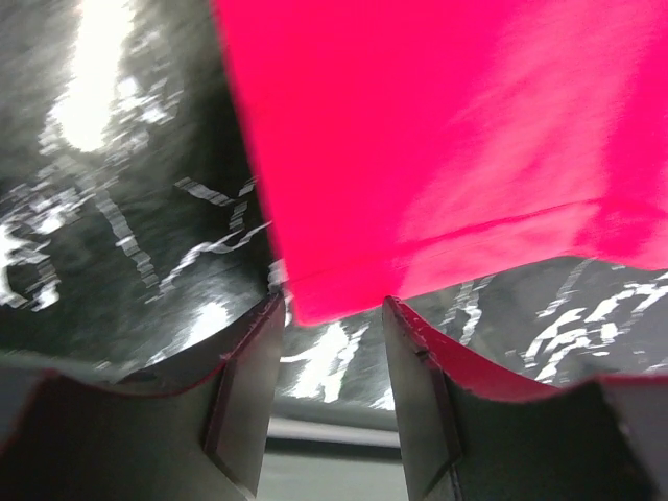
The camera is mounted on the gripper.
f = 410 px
So how far away from us is point column 418, row 53 in this picture? Give it in inches. Leave out the unit. 4.4
What is the depth value of point column 243, row 410? Give it in inches. Leave out the unit. 3.7
Measure how far point column 356, row 248 and point column 459, row 335 are from each other. Give it in inches. Leave out the unit. 2.9
checking depth order, point column 115, row 218 or point column 383, row 379 nearer the camera? point column 115, row 218
Report the depth value at point column 459, row 335. Give it in inches. Leave out the unit. 7.2
Report the depth value at point column 95, row 353. Give it in inches. Leave out the unit. 5.7
